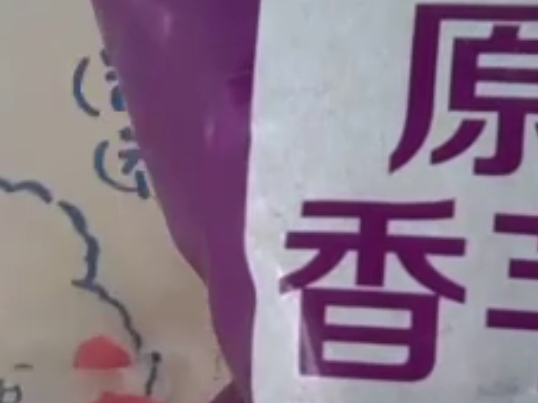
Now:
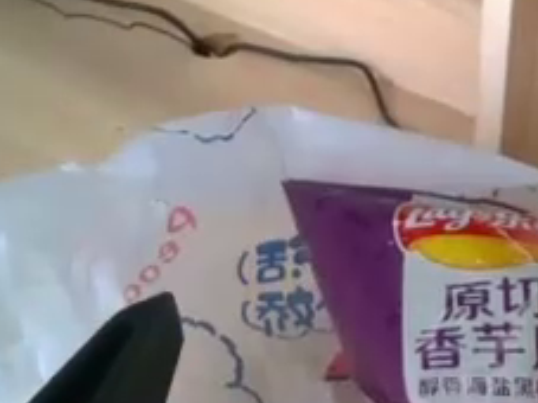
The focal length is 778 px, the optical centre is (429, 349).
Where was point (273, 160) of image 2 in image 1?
out of view
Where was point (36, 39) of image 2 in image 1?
out of view
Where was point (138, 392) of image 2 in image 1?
on the gripper
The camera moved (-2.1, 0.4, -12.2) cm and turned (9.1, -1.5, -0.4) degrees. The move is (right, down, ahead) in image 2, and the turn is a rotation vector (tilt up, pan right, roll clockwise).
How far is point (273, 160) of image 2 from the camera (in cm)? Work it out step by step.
In image 1: out of view, so can't triangulate
Depth ≈ 32.2 cm
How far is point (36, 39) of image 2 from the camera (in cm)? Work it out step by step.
In image 1: out of view, so can't triangulate
Depth ≈ 67.1 cm
